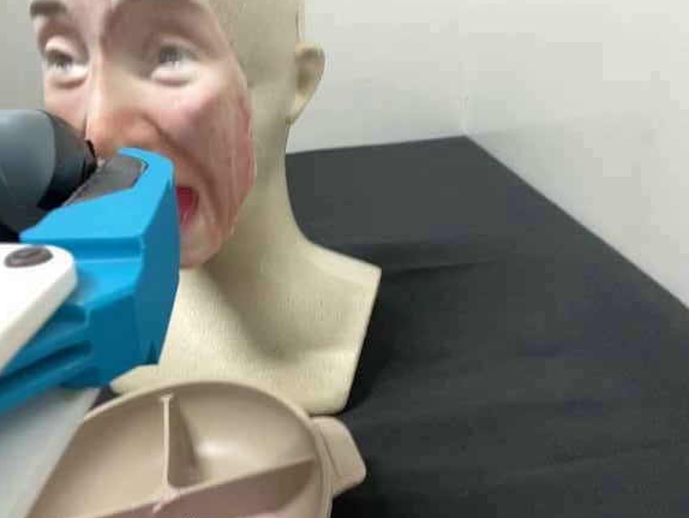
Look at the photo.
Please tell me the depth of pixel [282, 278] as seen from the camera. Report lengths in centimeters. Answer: 38
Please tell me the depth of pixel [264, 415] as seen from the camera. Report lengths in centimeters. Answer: 32
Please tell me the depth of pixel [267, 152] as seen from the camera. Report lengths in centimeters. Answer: 33
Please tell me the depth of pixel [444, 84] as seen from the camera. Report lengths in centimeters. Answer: 92
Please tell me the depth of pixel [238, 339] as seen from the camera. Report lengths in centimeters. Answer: 37
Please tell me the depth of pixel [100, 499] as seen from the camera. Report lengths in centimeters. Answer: 31
